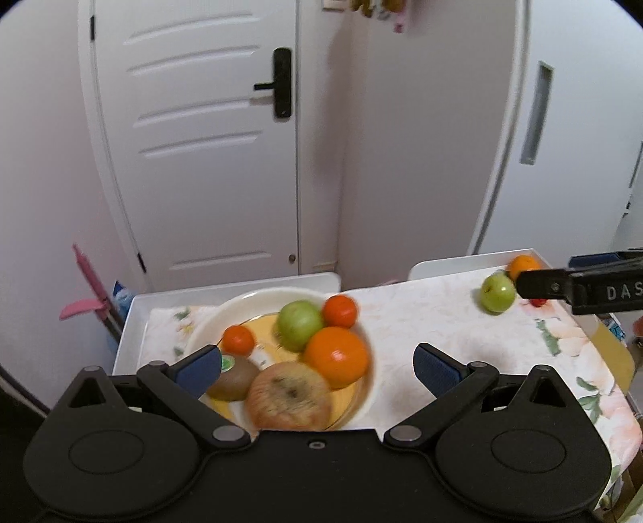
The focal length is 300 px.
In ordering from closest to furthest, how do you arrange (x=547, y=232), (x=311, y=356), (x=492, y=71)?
1. (x=311, y=356)
2. (x=492, y=71)
3. (x=547, y=232)

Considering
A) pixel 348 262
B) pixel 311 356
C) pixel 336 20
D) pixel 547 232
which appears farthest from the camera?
pixel 348 262

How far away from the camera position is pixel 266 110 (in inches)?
38.02

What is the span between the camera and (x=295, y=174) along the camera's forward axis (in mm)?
1160

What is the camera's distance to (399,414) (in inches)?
10.58

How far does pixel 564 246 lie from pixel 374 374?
75.9cm

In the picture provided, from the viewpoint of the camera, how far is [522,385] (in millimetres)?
73

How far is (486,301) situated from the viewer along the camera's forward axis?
36.9 centimetres

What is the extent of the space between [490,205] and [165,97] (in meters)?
1.06

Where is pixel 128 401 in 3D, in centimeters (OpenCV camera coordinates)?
(-6.4, 4.1, 8.0)

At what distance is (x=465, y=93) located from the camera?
417 mm

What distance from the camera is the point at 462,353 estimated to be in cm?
32.6

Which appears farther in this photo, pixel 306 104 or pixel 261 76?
pixel 306 104

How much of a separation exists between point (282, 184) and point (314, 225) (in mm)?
253

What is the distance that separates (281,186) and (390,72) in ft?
2.17

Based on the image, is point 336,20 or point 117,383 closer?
point 117,383

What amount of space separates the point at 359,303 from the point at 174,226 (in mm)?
1065

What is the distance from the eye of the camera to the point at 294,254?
1.42 m

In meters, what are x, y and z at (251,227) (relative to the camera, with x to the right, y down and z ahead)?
(-0.288, -0.218, 1.272)

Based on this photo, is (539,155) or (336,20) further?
(336,20)

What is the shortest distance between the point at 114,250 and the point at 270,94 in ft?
2.93

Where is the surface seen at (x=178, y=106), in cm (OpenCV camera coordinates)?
(-50.4, -61.8, 86.8)

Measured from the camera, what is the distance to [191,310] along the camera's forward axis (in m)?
0.35
